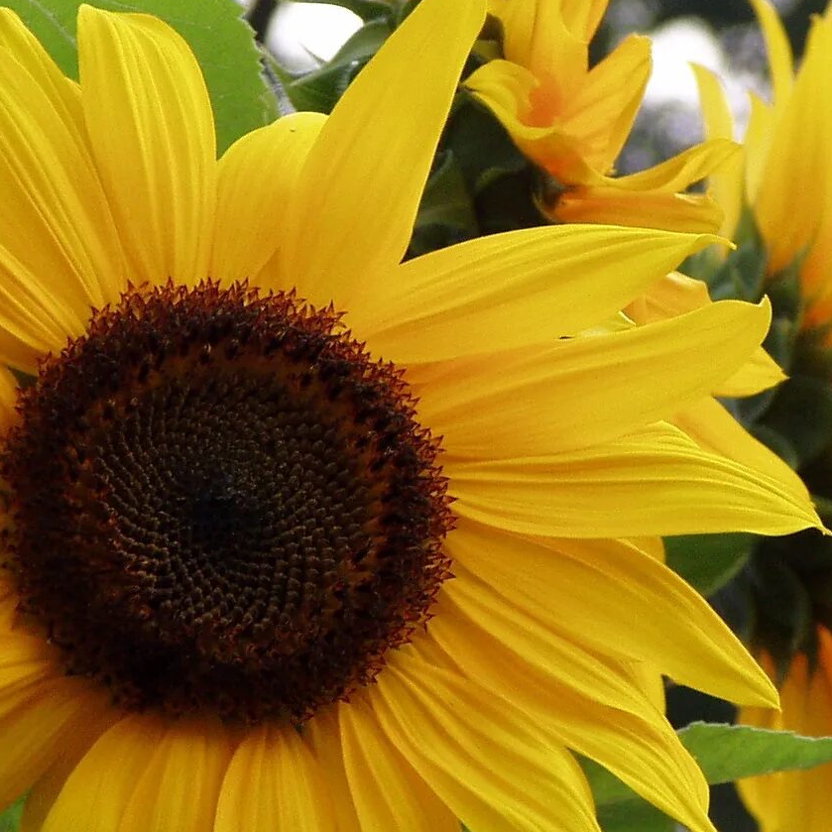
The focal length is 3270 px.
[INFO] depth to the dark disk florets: 0.586 m
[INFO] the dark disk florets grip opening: 0.079 m
